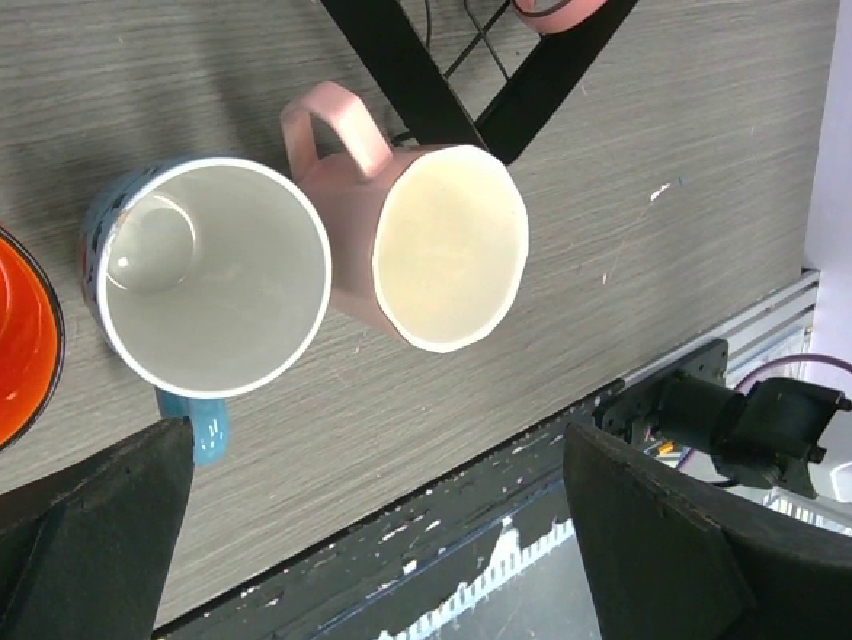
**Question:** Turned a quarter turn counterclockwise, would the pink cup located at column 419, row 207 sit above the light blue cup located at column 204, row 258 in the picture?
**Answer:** Yes.

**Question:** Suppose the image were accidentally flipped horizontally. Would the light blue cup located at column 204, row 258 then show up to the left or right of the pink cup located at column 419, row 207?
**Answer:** Right.

